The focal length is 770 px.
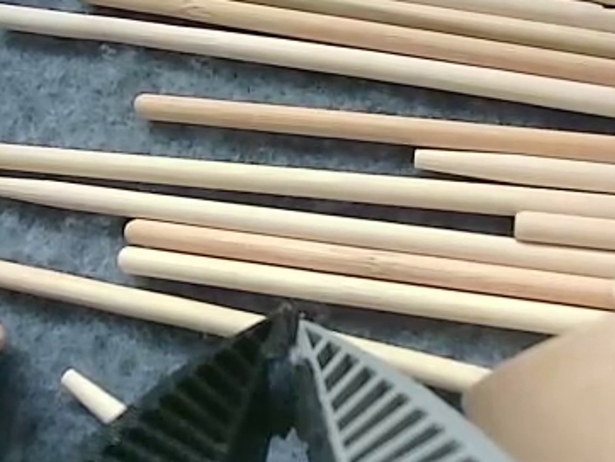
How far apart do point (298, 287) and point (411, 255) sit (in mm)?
23

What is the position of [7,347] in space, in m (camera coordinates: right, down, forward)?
(-0.064, 0.025, 0.164)

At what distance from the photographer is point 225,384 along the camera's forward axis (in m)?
0.115

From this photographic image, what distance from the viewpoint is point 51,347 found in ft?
0.533

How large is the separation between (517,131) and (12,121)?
112mm

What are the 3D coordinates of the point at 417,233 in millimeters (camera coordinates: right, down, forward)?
(21, 0, 148)

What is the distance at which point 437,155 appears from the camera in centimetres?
15.2

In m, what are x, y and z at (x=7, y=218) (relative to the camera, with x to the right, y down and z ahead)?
(-0.067, -0.003, 0.171)

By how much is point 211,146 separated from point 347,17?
0.040 meters

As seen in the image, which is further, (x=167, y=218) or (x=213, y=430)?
(x=167, y=218)

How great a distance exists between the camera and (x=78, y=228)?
0.167 meters

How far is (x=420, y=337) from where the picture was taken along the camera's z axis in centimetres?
14.9

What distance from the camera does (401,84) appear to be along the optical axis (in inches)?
6.21

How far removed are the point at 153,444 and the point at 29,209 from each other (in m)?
0.089

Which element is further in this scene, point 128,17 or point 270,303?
point 128,17

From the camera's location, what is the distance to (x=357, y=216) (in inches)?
6.14

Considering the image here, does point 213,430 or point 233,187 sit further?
point 233,187

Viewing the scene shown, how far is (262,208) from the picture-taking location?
0.156m

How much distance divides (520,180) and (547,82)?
20 millimetres

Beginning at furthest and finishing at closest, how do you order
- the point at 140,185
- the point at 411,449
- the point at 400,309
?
the point at 140,185
the point at 400,309
the point at 411,449

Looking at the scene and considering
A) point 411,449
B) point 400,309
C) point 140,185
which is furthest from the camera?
point 140,185

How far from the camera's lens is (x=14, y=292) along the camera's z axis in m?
0.167

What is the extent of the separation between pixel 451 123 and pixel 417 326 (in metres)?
0.041
